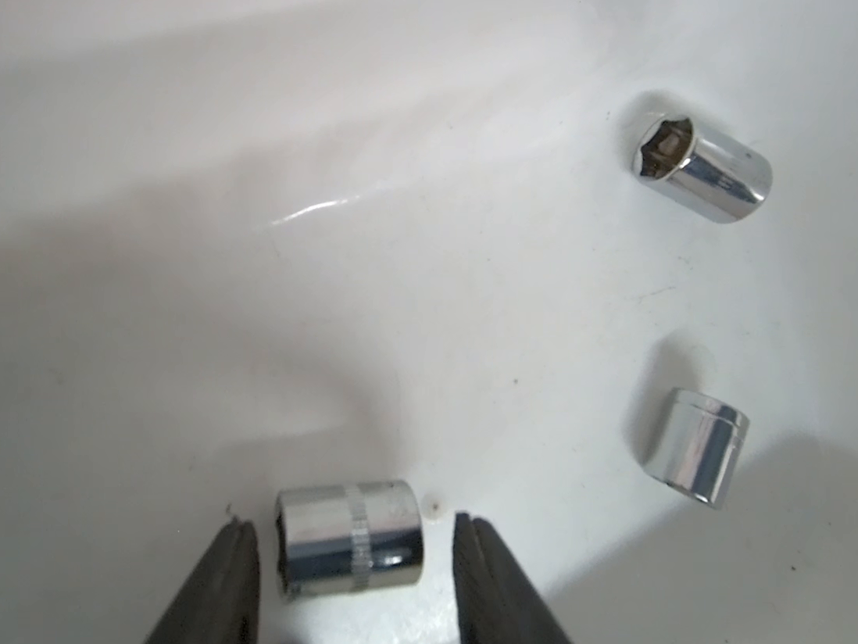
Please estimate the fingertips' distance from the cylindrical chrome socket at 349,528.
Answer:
0.4 cm.
